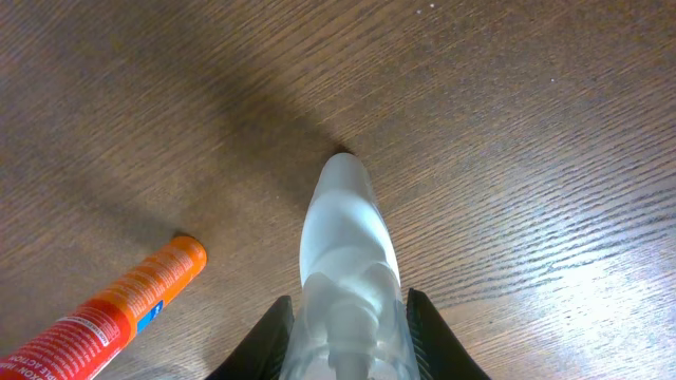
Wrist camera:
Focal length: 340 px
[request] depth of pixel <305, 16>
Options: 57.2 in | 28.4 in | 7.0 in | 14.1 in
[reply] 7.0 in
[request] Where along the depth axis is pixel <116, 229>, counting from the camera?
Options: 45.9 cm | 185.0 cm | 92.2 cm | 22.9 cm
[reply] 22.9 cm
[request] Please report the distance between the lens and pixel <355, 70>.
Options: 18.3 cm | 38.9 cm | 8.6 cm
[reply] 18.3 cm
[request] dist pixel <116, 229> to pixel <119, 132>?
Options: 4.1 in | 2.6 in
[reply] 2.6 in
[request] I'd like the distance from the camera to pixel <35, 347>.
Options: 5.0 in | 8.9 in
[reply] 5.0 in
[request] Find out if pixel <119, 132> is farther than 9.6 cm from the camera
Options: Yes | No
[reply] Yes
